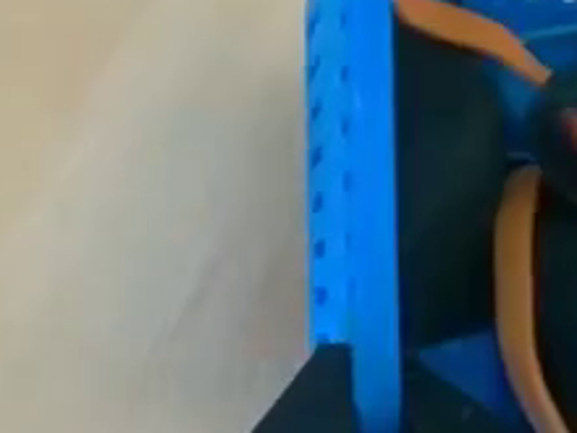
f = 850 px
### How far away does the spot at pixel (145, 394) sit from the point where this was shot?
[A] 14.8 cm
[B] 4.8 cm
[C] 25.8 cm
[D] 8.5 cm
A

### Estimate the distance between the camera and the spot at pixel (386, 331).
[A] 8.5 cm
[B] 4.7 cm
A

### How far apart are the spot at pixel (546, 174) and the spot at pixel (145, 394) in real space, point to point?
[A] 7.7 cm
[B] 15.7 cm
A

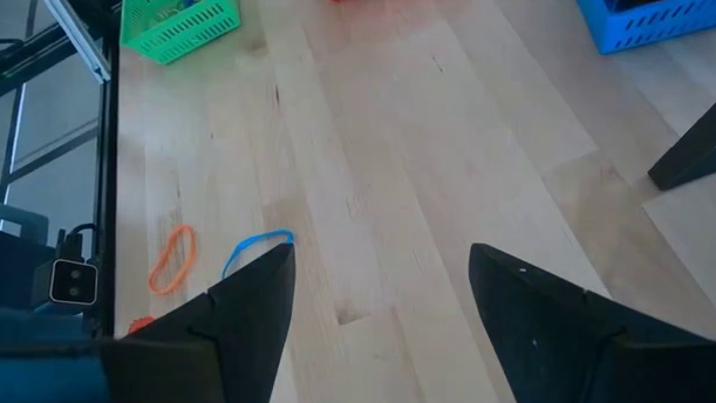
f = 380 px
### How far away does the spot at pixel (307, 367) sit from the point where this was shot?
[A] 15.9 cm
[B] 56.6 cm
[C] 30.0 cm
C

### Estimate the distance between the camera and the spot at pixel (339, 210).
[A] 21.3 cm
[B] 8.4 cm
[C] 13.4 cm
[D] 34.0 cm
D

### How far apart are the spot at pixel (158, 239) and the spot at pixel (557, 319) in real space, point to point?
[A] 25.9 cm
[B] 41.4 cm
B

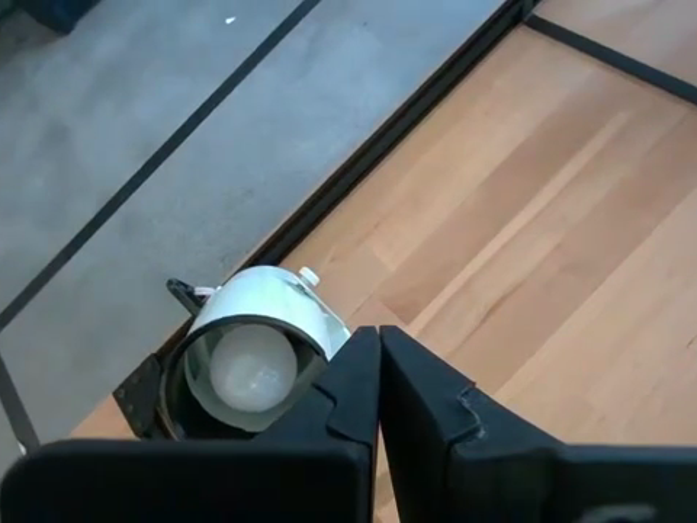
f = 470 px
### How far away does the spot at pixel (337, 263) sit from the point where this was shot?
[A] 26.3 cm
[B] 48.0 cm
B

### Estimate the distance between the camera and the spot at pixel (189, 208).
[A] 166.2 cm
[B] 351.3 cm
A

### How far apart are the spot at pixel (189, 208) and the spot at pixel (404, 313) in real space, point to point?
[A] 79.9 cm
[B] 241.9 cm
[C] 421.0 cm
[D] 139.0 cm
D

